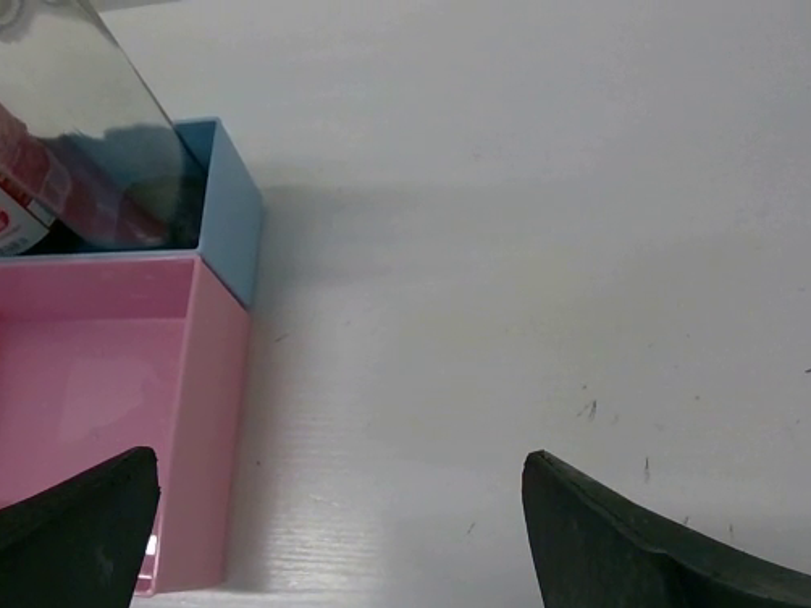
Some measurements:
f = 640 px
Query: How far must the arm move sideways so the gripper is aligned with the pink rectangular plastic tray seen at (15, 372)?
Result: Left 0.198 metres.
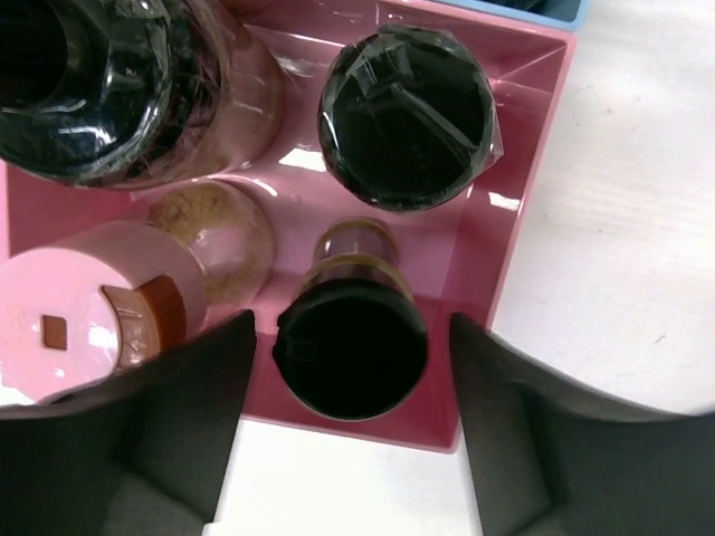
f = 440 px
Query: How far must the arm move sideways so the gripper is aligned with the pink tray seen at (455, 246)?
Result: Right 0.048 metres.
